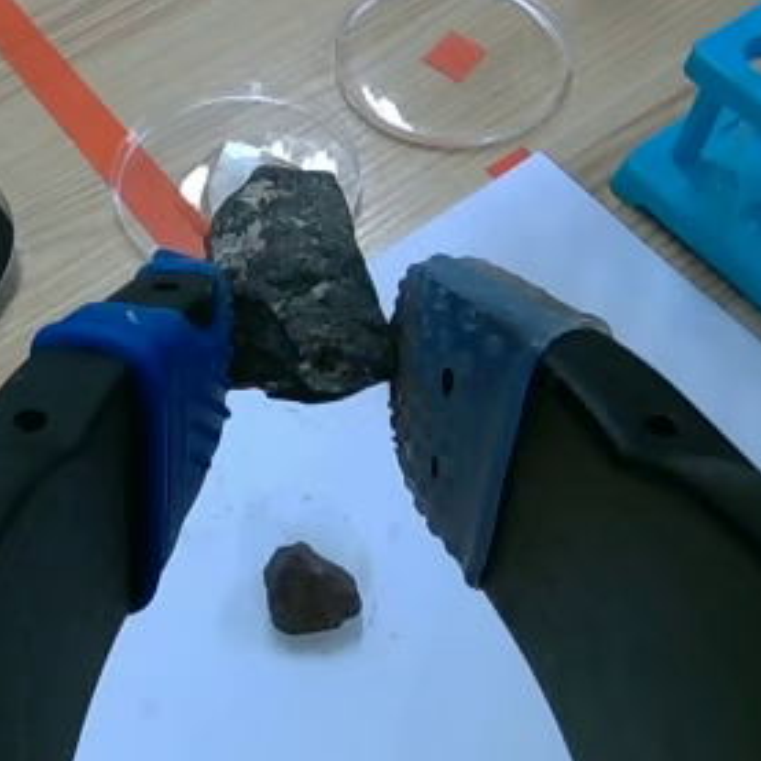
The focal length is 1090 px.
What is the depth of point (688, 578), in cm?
8.9
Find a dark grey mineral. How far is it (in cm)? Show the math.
Location: (311, 592)
Edge pixels: (303, 544), (320, 630)
Apparent size = √((320 − 303)² + (630 − 544)²) = 88 px
Physical size ≈ 2.4 cm
Distance = focal length × physical size ÷ apparent size = 1090 × 2.4 ÷ 88 = 29.7 cm
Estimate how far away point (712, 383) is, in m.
0.346
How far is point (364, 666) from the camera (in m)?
0.308
